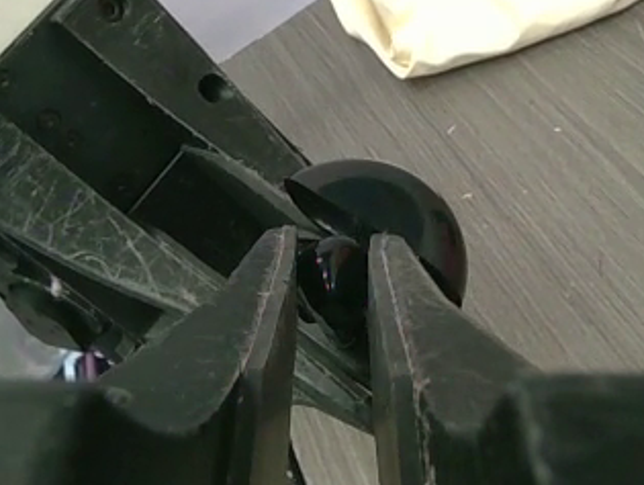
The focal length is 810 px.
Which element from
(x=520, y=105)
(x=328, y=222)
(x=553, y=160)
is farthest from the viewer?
(x=520, y=105)

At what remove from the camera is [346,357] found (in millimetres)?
174

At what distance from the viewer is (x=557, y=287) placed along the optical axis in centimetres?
40.8

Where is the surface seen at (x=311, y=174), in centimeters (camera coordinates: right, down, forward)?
(-0.2, -1.5, 17.1)

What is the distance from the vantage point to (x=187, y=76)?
0.20 metres

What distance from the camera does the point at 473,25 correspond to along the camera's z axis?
0.50 meters

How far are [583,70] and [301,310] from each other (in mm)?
368

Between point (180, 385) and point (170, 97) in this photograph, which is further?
point (170, 97)

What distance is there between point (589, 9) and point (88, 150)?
0.37 metres

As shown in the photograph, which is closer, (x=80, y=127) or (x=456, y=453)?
(x=456, y=453)

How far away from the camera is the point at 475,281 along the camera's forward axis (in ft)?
1.42

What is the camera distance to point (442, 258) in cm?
15.6

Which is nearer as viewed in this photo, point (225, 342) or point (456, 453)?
point (456, 453)

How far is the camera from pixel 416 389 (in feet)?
0.26

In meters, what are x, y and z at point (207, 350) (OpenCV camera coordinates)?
(-0.013, 0.012, 0.092)

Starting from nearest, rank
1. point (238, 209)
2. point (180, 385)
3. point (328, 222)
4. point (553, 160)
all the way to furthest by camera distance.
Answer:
point (180, 385) < point (328, 222) < point (238, 209) < point (553, 160)

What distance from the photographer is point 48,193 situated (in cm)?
19.0

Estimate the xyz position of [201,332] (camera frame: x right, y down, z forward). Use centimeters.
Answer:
(-1.4, 1.0, 9.7)

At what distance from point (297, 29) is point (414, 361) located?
0.59 metres

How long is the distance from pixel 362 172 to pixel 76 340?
0.932 ft

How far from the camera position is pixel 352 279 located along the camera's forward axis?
0.542 feet

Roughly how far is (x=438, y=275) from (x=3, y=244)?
243mm
